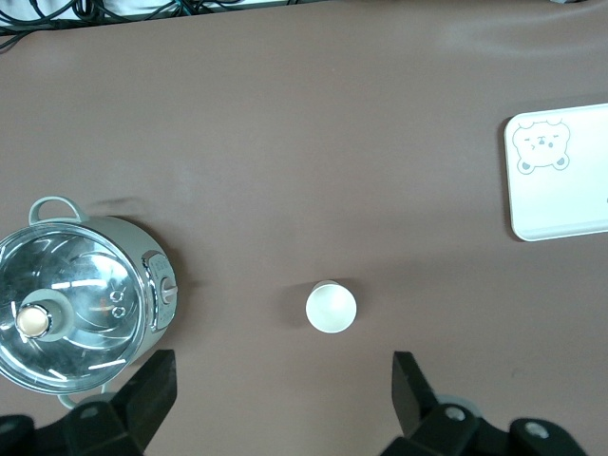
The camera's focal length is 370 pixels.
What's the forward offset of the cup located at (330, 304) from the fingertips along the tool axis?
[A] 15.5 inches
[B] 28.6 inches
A
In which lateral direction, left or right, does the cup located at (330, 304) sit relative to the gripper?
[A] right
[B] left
A
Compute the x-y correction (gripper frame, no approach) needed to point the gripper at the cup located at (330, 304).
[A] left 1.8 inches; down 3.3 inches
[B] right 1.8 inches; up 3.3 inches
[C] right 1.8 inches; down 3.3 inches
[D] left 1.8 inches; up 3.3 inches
C
